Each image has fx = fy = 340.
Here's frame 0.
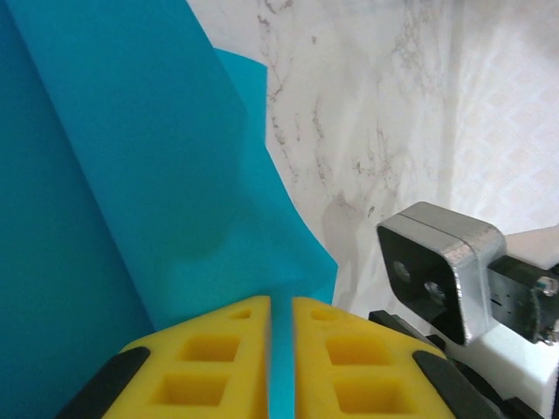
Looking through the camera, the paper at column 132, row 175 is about 6.5 centimetres away.
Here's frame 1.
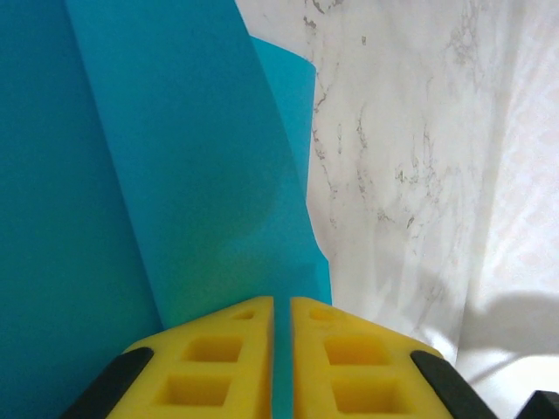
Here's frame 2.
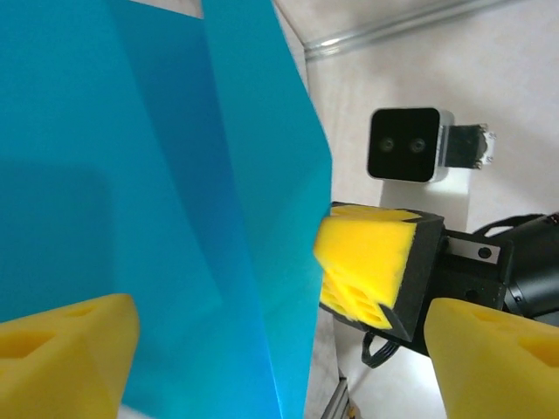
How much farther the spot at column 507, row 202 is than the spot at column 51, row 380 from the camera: 56.7 centimetres.
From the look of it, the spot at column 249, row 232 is 10.2 centimetres from the camera.
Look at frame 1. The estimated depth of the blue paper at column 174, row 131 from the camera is 6.6 centimetres.
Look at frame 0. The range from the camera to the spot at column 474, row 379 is 14.3 centimetres.
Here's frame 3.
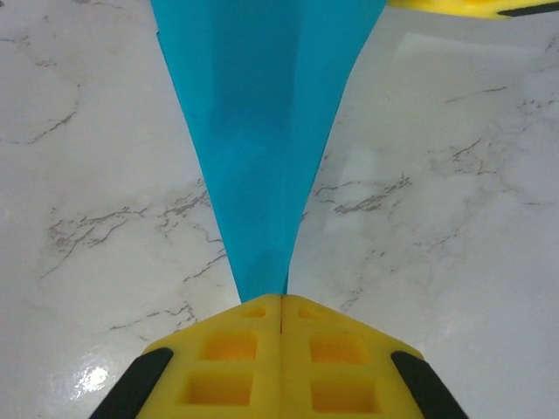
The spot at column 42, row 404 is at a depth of 10.7 centimetres.
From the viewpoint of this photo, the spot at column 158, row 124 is 12.0 centimetres away.
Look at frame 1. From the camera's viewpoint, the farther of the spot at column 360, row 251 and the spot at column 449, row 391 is the spot at column 360, row 251.
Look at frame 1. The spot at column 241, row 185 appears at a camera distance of 8.1 centimetres.
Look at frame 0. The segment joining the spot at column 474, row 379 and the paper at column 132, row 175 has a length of 15.6 centimetres.
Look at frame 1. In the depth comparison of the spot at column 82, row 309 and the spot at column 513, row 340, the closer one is the spot at column 82, row 309.
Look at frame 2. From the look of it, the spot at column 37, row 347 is 7.1 centimetres from the camera.
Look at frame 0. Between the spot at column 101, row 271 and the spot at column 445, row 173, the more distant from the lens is the spot at column 445, row 173.
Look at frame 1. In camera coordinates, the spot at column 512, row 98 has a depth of 57.3 centimetres.
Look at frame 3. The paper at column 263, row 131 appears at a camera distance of 11.9 centimetres.
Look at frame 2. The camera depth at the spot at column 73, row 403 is 6.7 centimetres.
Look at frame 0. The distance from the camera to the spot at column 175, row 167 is 7.0 centimetres.
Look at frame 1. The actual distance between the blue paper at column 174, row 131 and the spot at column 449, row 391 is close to 6.5 centimetres.
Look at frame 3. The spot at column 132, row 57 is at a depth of 12.2 centimetres.
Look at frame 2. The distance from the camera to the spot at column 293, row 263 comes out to 11.9 centimetres.
